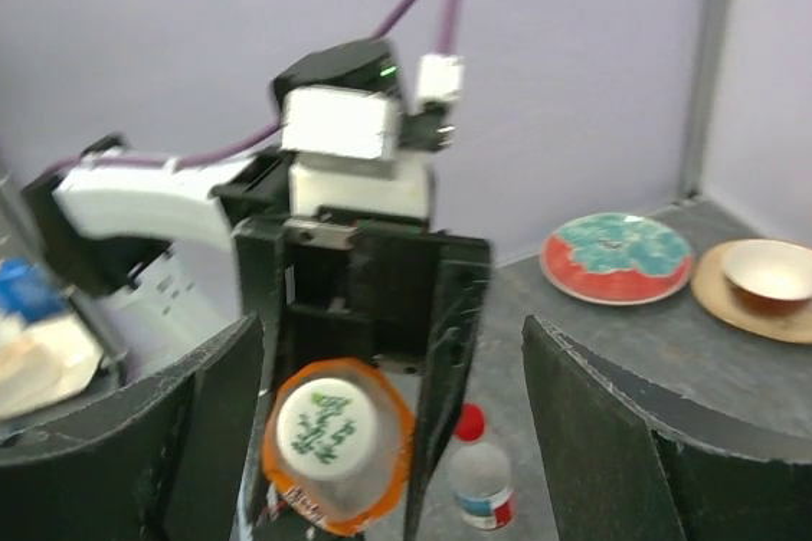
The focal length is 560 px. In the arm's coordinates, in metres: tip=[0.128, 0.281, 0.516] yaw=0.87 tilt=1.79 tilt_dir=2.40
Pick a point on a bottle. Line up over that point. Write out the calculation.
Bottle: at (478, 465)
Where the gripper would land: below the picture
Gap right in the picture ≈ 0.015 m
Gap up in the picture ≈ 0.197 m
Picture right, in the arm's axes = (cos(yaw), sin(yaw)) = (cos(0.87), sin(0.87)) = (0.645, 0.764)
Picture up, in the arm's axes = (-sin(yaw), cos(yaw)) = (-0.764, 0.645)
Move = gap right · picture right + gap up · picture up = 0.015 · (0.645, 0.764) + 0.197 · (-0.764, 0.645) = (-0.141, 0.139) m
Target = tip + move = (0.128, 0.281) + (-0.141, 0.139) = (-0.013, 0.420) m
Length of the move = √((-0.141)² + 0.139²) = 0.198 m
Lined up before the move (within 0.02 m)? 0.198 ≥ 0.02, so no
